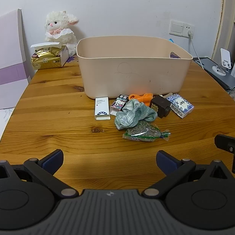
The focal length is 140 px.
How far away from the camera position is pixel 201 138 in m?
0.282

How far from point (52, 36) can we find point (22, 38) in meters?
0.251

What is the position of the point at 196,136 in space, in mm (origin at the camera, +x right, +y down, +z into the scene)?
(179, 43, 285)

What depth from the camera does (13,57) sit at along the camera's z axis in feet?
1.727

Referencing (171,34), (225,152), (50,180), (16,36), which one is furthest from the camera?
(171,34)

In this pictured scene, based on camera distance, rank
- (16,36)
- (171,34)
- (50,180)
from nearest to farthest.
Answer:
(50,180) → (16,36) → (171,34)

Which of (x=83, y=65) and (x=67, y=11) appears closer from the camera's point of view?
(x=83, y=65)

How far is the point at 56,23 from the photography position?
1.538ft

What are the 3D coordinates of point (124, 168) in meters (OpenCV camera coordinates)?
(0.012, 0.088, 0.235)

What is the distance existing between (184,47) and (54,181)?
94.0cm

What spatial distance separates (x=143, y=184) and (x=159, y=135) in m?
0.104

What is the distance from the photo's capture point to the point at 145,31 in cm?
65.5

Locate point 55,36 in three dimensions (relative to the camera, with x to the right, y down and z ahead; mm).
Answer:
(-262, -348, 494)

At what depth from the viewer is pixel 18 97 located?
670 millimetres

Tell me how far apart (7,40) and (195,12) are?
3.432 ft

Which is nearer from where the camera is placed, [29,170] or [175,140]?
[29,170]

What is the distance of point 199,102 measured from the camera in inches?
14.70

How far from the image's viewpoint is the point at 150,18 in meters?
0.603

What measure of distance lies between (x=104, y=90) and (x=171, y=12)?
2.162 feet

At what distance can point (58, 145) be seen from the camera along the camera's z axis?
26.1 cm

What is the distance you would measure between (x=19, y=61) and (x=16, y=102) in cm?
26.5

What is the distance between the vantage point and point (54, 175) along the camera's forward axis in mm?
216

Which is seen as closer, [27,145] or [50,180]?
[50,180]
